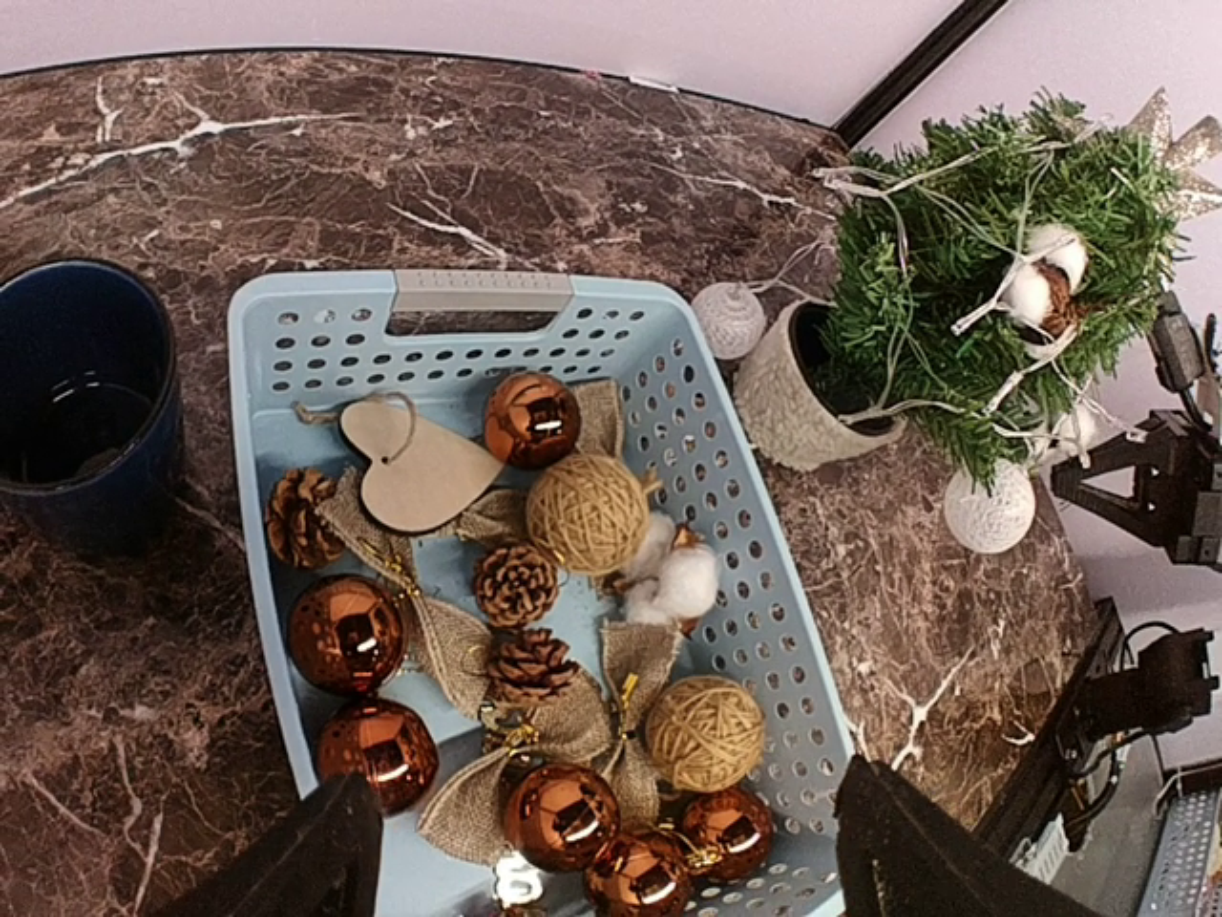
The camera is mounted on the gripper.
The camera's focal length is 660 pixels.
If you edit the photo so the cream ornament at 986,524 and the bigger pinecone at 302,543 trade places, would the bigger pinecone at 302,543 then be on the right or left of the cream ornament?
a: left b: right
Answer: b
If the blue basket at 312,342 were pushed a little toward the left edge of the frame, would it get farther from the centre?
a: no b: yes
Answer: b
To shift a zoomed-in viewing window from the cream ornament over to the bigger pinecone at 302,543, would the window move left or right?
a: left b: right
Answer: a
